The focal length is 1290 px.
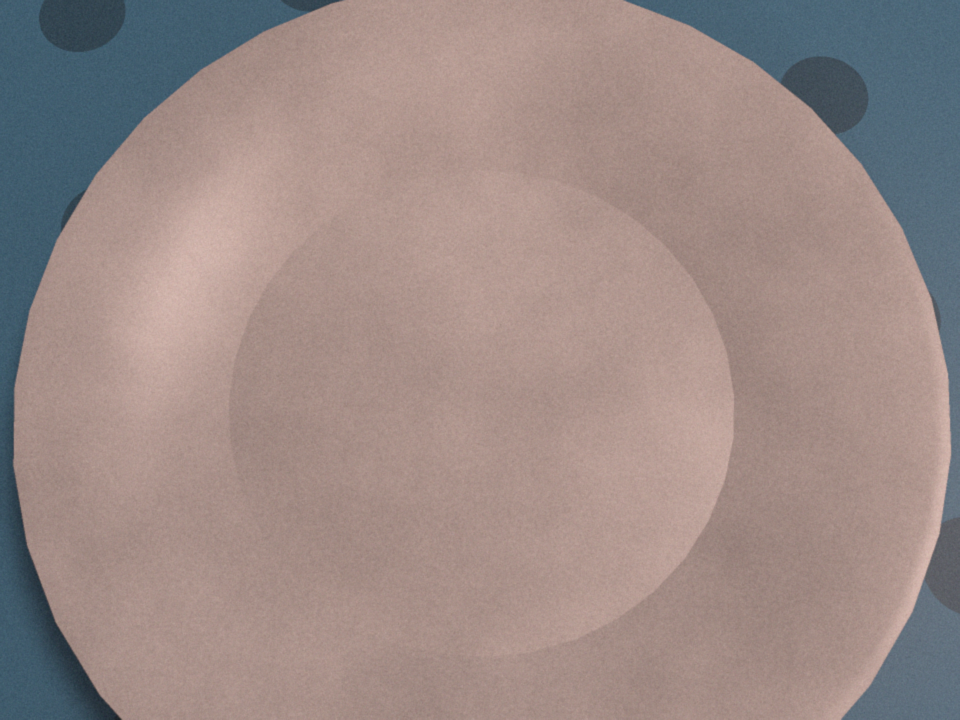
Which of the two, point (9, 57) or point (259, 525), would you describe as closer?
point (259, 525)

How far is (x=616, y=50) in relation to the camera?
0.276 meters

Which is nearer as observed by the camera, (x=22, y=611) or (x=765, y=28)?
(x=22, y=611)

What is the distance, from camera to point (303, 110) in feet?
0.901

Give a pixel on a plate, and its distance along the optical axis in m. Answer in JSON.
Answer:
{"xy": [482, 384], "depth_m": 0.264}

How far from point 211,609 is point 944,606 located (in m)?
0.143

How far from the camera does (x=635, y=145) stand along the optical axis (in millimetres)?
274

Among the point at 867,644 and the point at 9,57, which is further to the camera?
the point at 9,57

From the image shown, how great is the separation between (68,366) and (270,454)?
43mm

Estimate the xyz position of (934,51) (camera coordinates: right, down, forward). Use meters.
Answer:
(0.103, -0.070, 0.292)

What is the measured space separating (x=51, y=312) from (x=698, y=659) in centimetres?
14.3

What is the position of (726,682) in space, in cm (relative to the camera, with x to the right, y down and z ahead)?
(4.5, 5.9, 23.7)

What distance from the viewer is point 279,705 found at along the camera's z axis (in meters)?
0.237

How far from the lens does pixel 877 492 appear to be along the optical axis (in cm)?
24.6

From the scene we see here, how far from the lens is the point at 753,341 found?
10.38 inches

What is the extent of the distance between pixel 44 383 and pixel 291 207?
6.2 centimetres

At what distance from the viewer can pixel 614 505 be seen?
0.839ft

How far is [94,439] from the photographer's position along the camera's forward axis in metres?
0.251
